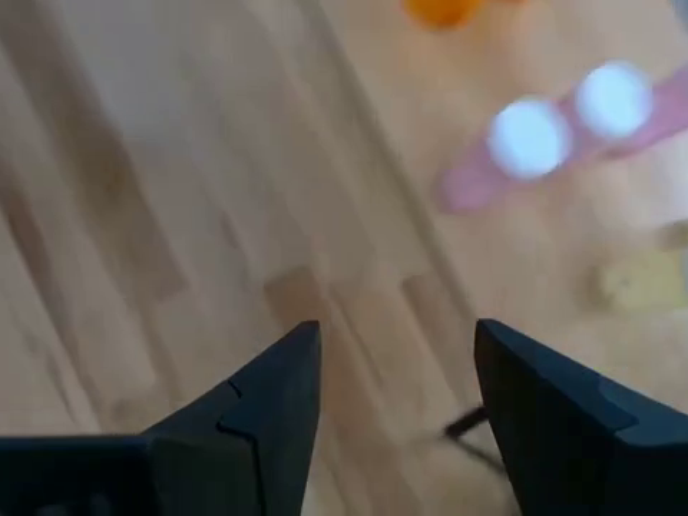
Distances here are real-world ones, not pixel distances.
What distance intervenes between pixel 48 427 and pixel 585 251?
13.13 inches

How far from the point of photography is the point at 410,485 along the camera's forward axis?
1.096 feet

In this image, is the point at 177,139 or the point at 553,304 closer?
the point at 553,304

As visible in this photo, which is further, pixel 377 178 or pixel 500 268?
pixel 377 178

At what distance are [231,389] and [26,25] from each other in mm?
383

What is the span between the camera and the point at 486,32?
22.8 centimetres

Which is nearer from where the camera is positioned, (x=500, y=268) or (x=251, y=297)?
(x=500, y=268)

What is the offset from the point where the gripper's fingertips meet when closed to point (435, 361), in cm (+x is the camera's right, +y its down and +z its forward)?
(5.5, 6.0, 24.1)

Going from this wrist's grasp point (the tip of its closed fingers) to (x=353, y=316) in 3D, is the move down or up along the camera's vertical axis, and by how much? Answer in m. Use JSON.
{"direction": "down", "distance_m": 0.024}

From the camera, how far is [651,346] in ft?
0.71

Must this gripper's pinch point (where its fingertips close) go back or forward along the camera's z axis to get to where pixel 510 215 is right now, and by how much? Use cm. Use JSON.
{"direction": "forward", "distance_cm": 10.7}

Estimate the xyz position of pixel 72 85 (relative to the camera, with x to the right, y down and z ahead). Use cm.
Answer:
(-19.2, -12.2, 33.4)

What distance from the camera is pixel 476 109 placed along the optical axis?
22.1cm

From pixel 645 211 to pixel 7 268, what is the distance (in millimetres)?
381

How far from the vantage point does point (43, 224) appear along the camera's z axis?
0.32 m

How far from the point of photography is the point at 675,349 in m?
0.22

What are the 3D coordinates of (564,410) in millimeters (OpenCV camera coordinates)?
(33, 23, 67)

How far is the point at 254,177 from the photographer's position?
13.58 inches

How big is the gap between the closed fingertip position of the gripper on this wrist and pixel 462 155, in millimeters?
133

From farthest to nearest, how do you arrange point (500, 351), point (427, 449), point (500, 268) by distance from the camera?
point (427, 449) > point (500, 268) > point (500, 351)

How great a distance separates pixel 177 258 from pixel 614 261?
0.27 meters

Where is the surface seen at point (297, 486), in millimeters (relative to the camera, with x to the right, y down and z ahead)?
(-8, 40, 82)

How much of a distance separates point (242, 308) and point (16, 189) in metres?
0.17

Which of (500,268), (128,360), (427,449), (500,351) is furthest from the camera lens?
(427,449)

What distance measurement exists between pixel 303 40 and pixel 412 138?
0.670 feet

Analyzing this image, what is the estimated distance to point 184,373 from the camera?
12.49 inches

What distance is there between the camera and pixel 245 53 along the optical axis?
35.9 centimetres
